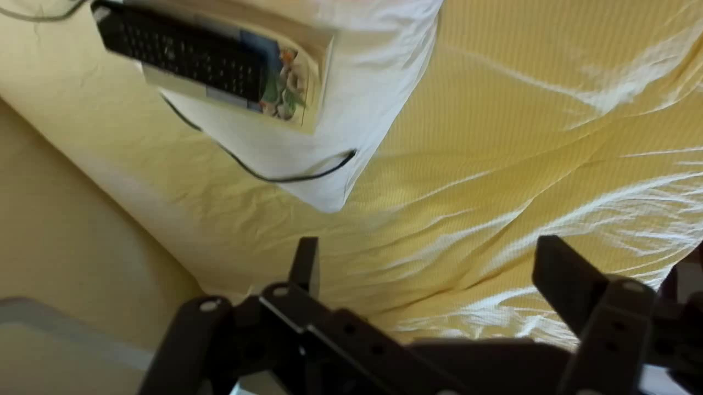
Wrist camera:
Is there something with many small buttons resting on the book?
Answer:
Yes, something with many small buttons is resting on it.
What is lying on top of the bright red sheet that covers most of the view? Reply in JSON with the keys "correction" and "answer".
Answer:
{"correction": "The sheet is yellow, not bright red.", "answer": "A white cloth or pillow, with a book and a remote control on it, and a dark cable."}
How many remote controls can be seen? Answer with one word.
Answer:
One
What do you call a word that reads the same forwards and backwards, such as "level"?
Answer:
A palindrome
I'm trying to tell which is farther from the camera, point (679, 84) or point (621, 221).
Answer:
Point (621, 221) is farther.
